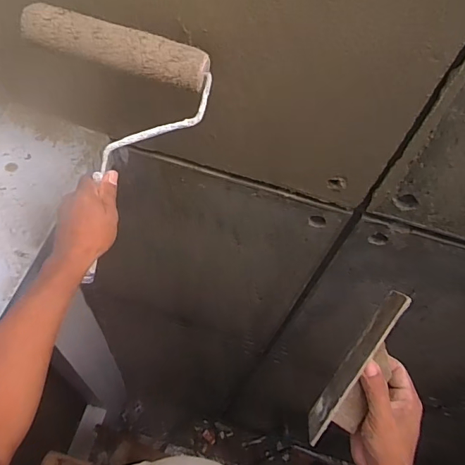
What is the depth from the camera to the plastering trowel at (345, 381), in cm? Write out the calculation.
Edge pixels: (409, 296), (311, 446)
Physical size across the line of sight: about 19.9 cm
Size in the image = sqrt((409 - 311)^2 + (446 - 296)^2) = 179 px
Focal length: about 430 px
Depth = focal length * physical size / size in the image = 430 * 19.9 / 179 = 47.8 cm
